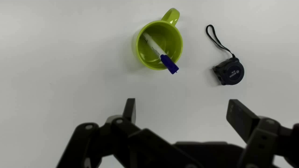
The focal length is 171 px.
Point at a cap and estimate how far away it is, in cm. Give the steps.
Location: (169, 63)
Endpoints: (160, 55), (176, 72)
Size in the image = √((176 - 160)² + (72 - 55)²) = 23 px
True size ≈ 4.3 cm
Depth = focal length · true size / size in the image = 171 · 4.3 / 23 = 32.0 cm
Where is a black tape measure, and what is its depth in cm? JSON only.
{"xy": [232, 71], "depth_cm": 41.1}
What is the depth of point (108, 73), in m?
0.388
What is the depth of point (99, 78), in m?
0.387
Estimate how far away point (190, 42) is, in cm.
40.9
